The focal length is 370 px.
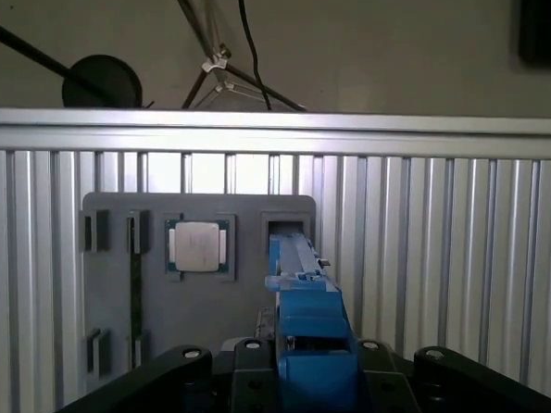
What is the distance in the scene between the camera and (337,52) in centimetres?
113.4

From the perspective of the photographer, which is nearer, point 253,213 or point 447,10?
point 253,213

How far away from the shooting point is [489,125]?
33.7cm

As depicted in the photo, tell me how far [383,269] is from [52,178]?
31.2cm

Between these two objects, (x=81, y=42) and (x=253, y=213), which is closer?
(x=253, y=213)

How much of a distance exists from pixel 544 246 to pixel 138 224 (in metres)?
0.367

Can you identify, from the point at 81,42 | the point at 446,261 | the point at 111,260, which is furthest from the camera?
the point at 81,42

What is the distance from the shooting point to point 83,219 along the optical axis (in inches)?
11.75

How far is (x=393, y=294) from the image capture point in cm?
33.8

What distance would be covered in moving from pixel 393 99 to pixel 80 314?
42.13 inches

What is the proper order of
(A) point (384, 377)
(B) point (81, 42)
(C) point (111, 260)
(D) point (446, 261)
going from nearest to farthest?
1. (A) point (384, 377)
2. (C) point (111, 260)
3. (D) point (446, 261)
4. (B) point (81, 42)

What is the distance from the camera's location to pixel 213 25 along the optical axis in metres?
1.114

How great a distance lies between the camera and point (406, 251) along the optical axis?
0.339 meters

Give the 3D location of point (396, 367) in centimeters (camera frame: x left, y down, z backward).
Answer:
(-3.7, 5.0, -11.3)

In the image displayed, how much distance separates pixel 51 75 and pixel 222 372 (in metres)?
1.289

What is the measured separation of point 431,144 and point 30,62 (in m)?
1.245

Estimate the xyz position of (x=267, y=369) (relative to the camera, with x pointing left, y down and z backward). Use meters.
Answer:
(0.002, 0.043, -0.098)

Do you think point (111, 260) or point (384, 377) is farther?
point (111, 260)

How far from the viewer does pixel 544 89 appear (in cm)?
115.4

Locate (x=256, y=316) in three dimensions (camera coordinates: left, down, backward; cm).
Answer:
(1.6, 9.7, -32.3)

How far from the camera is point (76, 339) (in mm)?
327

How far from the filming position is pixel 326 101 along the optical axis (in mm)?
1134

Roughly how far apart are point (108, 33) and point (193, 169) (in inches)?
40.11
